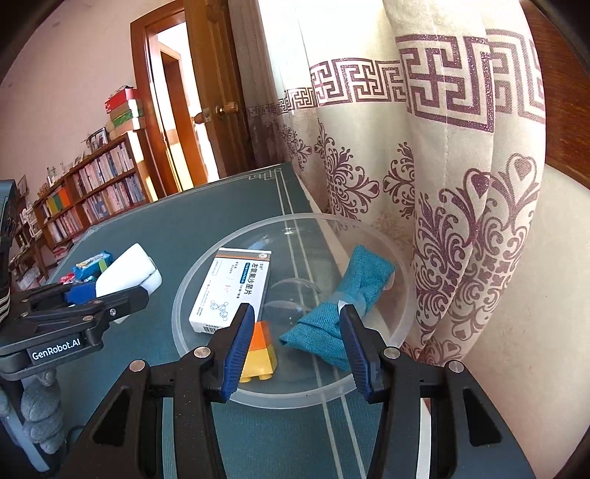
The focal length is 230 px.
i need the depth for the spot at [231, 377]
2.9 inches.

i need the depth for the spot at [197, 168]
91.6 inches.

i need the depth for the spot at [210, 79]
25.1 inches.

i need the depth for the spot at [486, 239]
4.0 inches.

i need the depth for the spot at [173, 144]
55.8 inches.

i need the depth for the spot at [436, 401]
2.3 inches.

